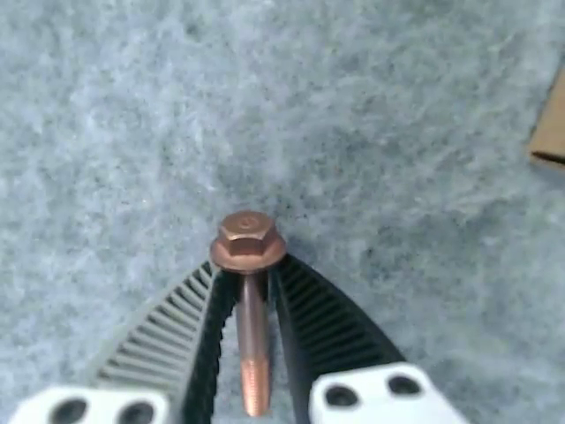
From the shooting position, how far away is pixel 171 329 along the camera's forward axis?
0.304 ft

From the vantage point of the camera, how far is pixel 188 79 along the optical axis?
0.116m

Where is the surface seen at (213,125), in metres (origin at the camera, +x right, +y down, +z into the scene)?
(-0.021, -0.027, 0.120)

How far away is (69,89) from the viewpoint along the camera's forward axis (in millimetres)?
116

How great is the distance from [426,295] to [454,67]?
0.238 ft

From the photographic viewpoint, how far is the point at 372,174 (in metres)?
0.125

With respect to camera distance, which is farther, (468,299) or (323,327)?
(468,299)

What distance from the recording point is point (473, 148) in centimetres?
12.4

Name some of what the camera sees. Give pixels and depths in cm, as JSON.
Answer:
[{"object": "copper bolt", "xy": [252, 336], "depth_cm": 12.4}, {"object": "box", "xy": [553, 132], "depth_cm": 11.4}]

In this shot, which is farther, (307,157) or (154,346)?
(307,157)

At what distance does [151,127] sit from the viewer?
0.391 feet

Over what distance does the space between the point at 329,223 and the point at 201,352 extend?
0.059 meters

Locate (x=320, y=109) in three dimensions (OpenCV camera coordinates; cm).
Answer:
(1.2, -3.2, 12.0)

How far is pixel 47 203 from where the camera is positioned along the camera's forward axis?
0.411 feet

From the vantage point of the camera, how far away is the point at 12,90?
0.116 m

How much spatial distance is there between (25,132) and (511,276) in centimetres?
16.0

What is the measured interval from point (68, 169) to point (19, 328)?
6.0 cm
